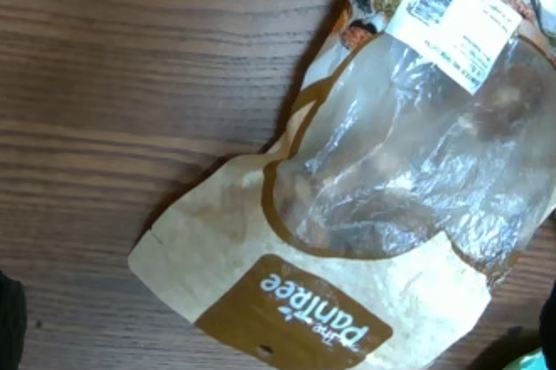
Q: which direction should the robot hand go, and how much, to face the white sticker at (454, 22) straight on
A) left 7.0 cm / up 0.7 cm B) right 7.0 cm / up 0.7 cm
A: B)
Q: Measure the sideways offset of the bag at (331, 254) from the jaws.
A) left 2.2 cm B) right 2.2 cm
A: B)
Q: By how much should the gripper move forward to bring its tips level with the bag at (331, 254)?
A) 10.2 cm B) 20.5 cm C) 14.5 cm D) 29.1 cm
A: A)
Q: How far ahead of the fingertips, in the direction they point, is the white sticker at (454, 22)?
A) 8.8 cm B) 13.9 cm C) 5.6 cm D) 21.8 cm
A: B)
